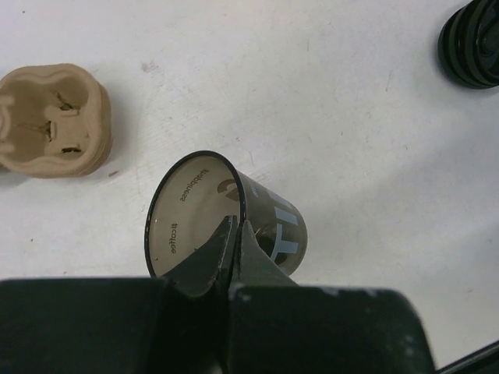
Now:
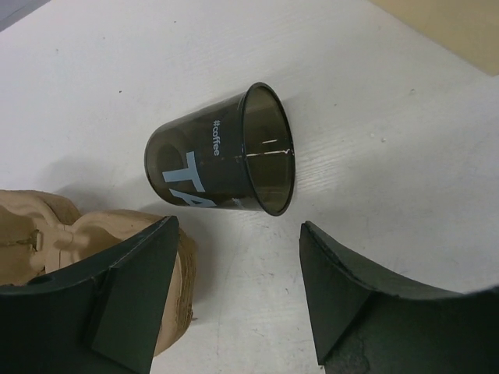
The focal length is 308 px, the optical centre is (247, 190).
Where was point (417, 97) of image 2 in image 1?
out of view
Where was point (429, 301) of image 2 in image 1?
on the gripper
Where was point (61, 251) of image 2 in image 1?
out of view
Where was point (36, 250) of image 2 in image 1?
out of view
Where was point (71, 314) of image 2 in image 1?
on the gripper
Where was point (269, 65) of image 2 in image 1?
out of view
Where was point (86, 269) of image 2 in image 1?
on the gripper
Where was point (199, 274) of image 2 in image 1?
[115, 135]
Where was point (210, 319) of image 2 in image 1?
[129, 167]
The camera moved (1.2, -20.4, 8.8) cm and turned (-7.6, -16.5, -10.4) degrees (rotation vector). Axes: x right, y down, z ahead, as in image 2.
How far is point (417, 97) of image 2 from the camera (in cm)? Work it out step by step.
Same point in image 1: out of view, so can't triangulate
Depth ≈ 21.7 cm
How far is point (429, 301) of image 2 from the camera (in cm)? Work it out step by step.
Same point in image 1: it moves with the camera, so can't triangulate
Depth ≈ 4.1 cm
